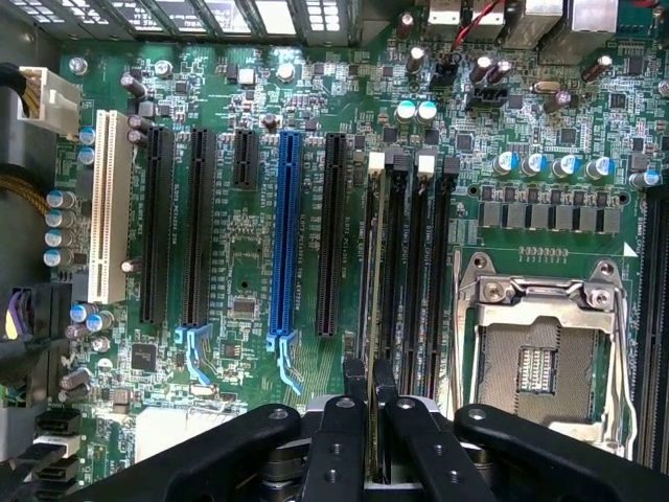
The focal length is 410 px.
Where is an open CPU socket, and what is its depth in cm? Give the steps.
Location: (538, 356)
Endpoints: (454, 347), (627, 359)
Span in the image = √((627 − 454)² + (359 − 347)²) = 173 px
Actual span ≈ 7.5 cm
Distance from the camera = focal length × actual span ÷ span in the image = 410 × 7.5 ÷ 173 = 17.8 cm
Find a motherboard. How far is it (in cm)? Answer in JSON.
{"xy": [261, 94], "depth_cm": 19.0}
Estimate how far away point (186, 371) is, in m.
0.193
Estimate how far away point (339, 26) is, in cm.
17.1
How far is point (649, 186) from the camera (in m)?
0.176
